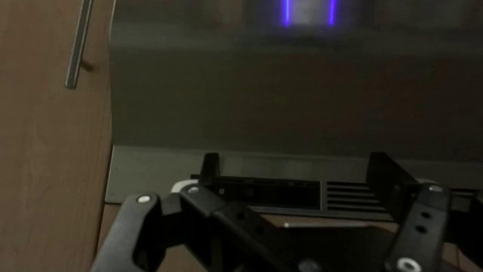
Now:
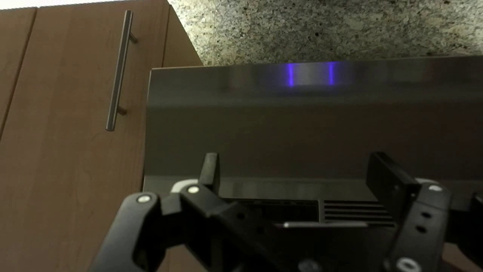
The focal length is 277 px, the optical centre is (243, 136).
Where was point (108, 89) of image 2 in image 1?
[71, 40]
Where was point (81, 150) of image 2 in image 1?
[37, 112]
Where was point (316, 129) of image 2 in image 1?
[327, 88]
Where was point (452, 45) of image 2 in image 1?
hidden
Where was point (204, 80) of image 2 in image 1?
[179, 12]
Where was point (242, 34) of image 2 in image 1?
out of view
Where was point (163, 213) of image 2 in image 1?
on the gripper
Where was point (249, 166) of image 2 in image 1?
[239, 137]
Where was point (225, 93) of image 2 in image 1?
[208, 32]
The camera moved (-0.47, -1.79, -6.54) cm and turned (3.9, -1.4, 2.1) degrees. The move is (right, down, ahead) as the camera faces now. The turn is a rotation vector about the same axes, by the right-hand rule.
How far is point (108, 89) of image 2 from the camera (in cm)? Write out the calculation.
Same point in image 1: (71, 40)
Lens distortion: small
Corrected for the turn = (71, 40) rotated by (-3.9, 1.4, -2.1) degrees = (81, 68)
Shift in x = 81 - 108 = -27 px
Pixels from centre = 81 - 243 = -162 px
Depth = (focal length * move right - pixels from centre * move ahead) / shift = (277 * (-0.47) - (-162) * (-6.54)) / (-27) = (-130.19 - 1059.48) / (-27) = -1189.67 / (-27) = 44.1 cm
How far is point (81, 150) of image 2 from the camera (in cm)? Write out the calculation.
Same point in image 1: (37, 112)
Lens distortion: small
Corrected for the turn = (37, 112) rotated by (-3.9, 1.4, -2.1) degrees = (47, 138)
Shift in x = 47 - 81 = -34 px
Pixels from centre = 47 - 243 = -196 px
Depth = (focal length * move right - pixels from centre * move ahead) / shift = (277 * (-0.47) - (-196) * (-6.54)) / (-34) = (-130.19 - 1281.84) / (-34) = -1412.03 / (-34) = 41.5 cm
